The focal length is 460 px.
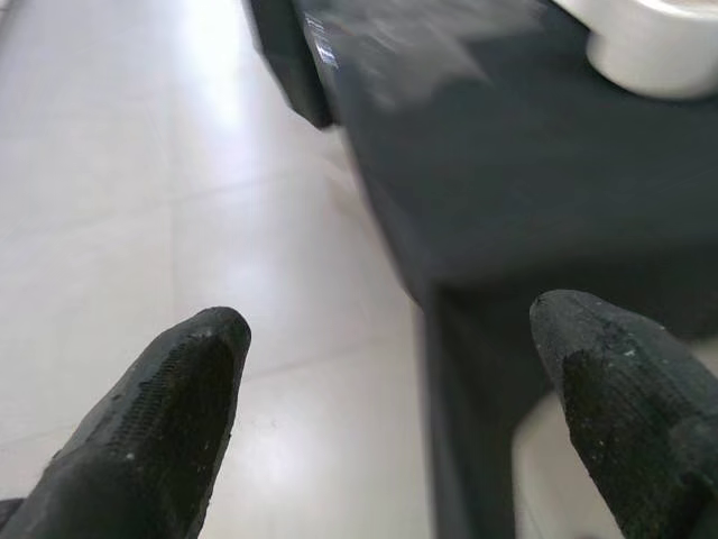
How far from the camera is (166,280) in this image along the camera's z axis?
3.397 ft

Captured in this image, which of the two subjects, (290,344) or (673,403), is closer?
(673,403)

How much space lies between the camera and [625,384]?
67 millimetres

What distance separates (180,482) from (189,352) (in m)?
0.020

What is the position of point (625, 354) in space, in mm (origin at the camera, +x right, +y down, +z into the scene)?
(41, 13, 69)

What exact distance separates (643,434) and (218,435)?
0.229ft

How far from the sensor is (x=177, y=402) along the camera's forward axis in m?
0.070

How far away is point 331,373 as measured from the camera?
0.866m

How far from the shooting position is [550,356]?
89 millimetres

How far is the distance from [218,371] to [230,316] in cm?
1.3

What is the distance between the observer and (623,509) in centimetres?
6.8

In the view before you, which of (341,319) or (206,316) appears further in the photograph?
(341,319)

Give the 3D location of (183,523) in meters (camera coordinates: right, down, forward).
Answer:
(-0.026, 0.038, 0.068)

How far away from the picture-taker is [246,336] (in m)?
0.099

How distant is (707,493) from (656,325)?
0.027 m

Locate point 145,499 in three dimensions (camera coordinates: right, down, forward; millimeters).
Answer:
(-28, 30, 60)

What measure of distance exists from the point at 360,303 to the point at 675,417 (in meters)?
0.883

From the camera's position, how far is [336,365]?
0.873 metres

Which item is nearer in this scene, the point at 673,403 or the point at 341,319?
the point at 673,403

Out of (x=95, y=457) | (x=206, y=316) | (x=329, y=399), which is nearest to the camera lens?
(x=95, y=457)

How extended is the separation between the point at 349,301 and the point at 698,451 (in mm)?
892

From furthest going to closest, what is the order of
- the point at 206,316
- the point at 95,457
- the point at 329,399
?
the point at 329,399
the point at 206,316
the point at 95,457

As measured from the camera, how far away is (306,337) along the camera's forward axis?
91.1 centimetres
